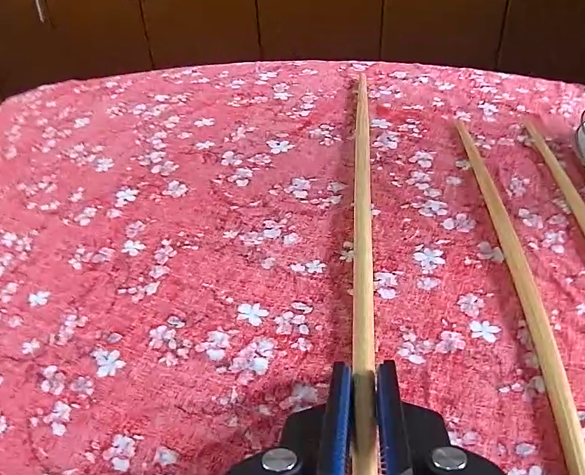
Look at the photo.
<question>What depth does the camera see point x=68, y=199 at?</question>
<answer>0.203 metres</answer>
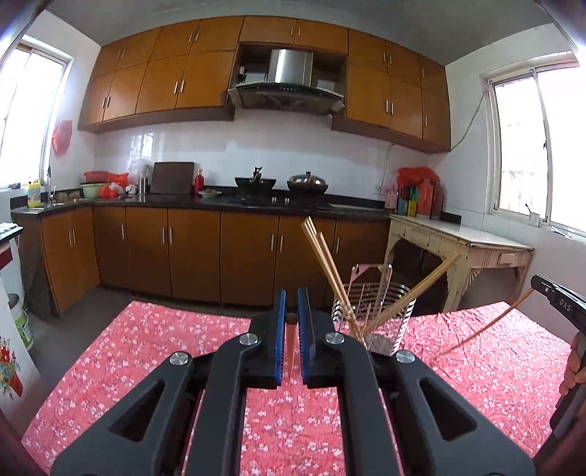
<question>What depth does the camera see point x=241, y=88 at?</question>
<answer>1.299 metres</answer>
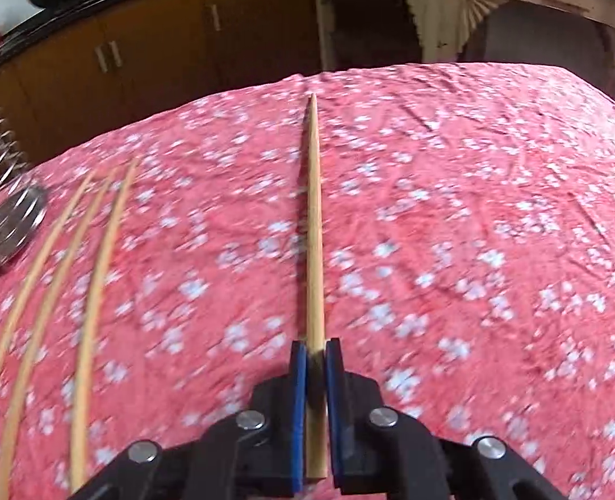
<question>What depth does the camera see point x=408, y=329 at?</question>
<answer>0.131 metres</answer>
